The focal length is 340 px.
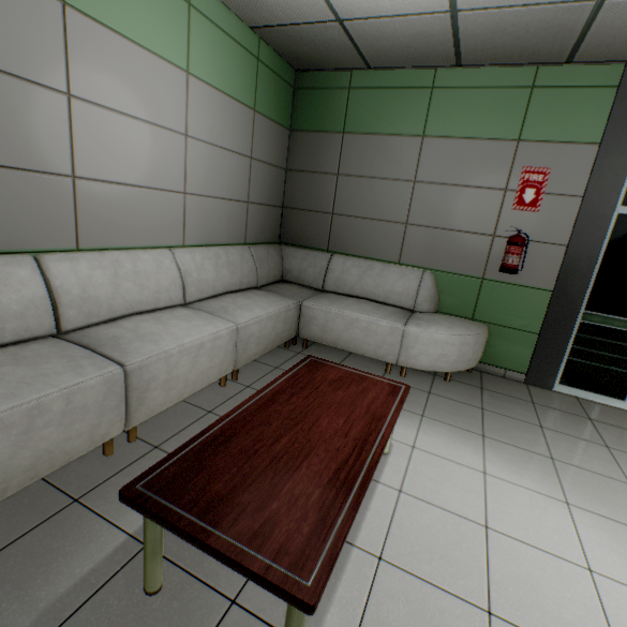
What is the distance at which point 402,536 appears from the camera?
183 centimetres

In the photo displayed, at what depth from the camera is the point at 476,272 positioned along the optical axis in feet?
13.1

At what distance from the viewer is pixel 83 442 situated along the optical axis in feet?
6.24

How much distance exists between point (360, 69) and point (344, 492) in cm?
455

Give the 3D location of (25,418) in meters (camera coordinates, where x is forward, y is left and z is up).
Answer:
(1.61, 1.32, -0.48)

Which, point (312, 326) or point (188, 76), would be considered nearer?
point (188, 76)

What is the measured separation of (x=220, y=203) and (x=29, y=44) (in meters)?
1.85

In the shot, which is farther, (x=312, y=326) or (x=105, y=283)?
(x=312, y=326)

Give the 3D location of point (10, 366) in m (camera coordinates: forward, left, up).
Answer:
(1.79, 1.54, -0.27)

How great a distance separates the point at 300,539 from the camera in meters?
1.16

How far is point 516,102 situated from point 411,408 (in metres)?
3.33

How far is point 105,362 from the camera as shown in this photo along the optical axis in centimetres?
203

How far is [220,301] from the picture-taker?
134 inches

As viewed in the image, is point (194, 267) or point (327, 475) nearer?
point (327, 475)

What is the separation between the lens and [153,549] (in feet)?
4.50

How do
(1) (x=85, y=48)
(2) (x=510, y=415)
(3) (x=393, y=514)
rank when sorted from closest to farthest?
(3) (x=393, y=514) → (1) (x=85, y=48) → (2) (x=510, y=415)

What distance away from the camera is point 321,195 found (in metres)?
4.61

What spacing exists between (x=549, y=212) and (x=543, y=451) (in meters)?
2.44

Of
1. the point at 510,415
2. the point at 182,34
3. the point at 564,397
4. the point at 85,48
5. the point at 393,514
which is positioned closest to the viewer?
the point at 393,514

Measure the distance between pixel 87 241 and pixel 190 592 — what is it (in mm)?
2319

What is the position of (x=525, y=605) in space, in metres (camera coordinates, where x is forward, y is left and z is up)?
(1.56, -0.97, -1.33)

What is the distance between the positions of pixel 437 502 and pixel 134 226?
302cm

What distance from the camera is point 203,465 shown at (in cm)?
143
